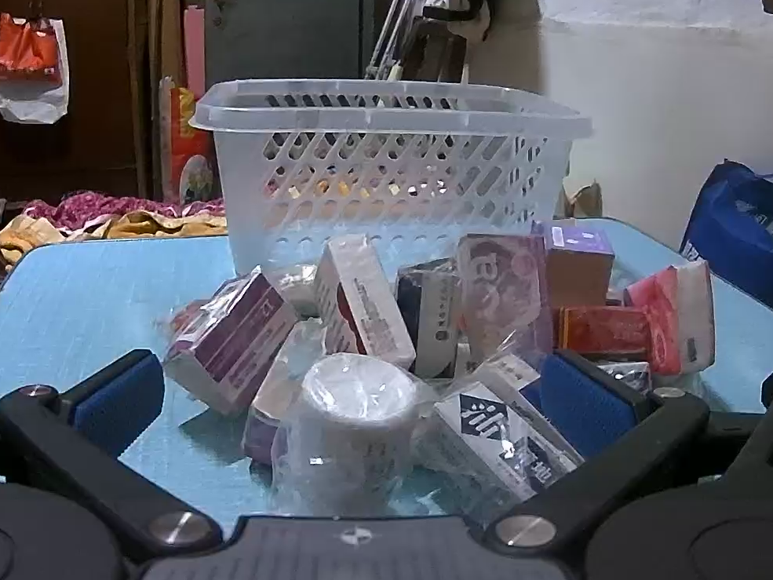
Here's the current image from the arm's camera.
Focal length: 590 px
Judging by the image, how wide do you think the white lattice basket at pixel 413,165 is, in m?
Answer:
Around 0.250m
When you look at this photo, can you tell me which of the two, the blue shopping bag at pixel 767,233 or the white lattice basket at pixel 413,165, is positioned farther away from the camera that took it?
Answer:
The blue shopping bag
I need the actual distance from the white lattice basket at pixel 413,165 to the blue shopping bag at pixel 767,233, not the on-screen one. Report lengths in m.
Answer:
Around 0.572m
